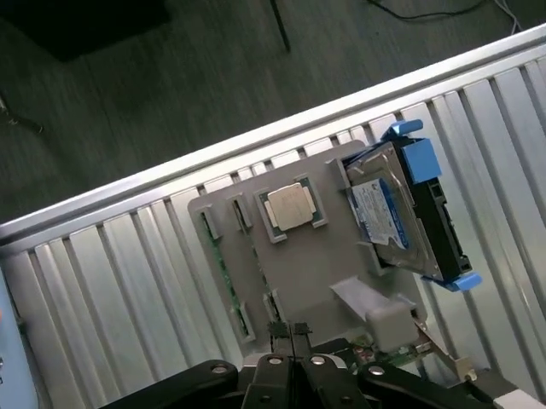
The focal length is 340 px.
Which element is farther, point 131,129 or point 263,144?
point 131,129

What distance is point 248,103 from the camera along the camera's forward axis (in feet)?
4.025

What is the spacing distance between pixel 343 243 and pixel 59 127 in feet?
4.027

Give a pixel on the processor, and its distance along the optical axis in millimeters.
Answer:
[290, 207], 355 millimeters

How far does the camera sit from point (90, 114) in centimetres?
120.3

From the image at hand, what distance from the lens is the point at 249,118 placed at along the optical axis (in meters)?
1.224

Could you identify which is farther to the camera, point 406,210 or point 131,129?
point 131,129

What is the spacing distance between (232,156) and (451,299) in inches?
11.78

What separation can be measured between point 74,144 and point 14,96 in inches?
11.14

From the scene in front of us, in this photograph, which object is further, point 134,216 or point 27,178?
point 27,178

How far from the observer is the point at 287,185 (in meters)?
0.369

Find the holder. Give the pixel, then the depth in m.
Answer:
(299, 273), 0.367 m

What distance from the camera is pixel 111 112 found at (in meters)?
1.205

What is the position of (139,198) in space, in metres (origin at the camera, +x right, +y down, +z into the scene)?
(-0.148, -0.011, 0.372)

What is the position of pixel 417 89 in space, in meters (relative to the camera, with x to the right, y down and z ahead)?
(0.170, -0.139, 0.391)

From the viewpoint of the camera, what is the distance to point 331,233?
0.369m

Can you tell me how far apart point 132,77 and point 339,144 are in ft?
3.593

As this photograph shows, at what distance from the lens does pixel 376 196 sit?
0.281 metres

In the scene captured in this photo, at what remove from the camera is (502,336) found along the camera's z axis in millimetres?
381

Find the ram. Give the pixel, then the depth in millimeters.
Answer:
[224,269], 354 millimeters
